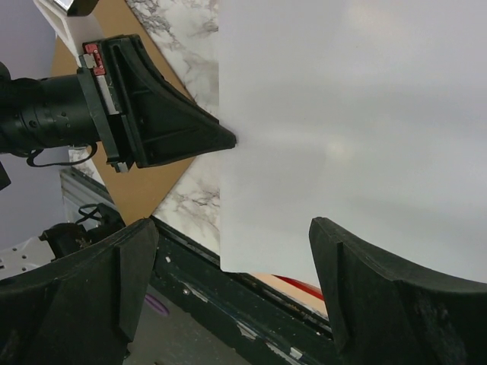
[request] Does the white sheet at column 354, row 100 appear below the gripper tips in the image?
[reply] no
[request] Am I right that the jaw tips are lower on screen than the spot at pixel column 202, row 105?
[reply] yes
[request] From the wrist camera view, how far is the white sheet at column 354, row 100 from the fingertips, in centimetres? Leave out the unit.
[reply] 17.6
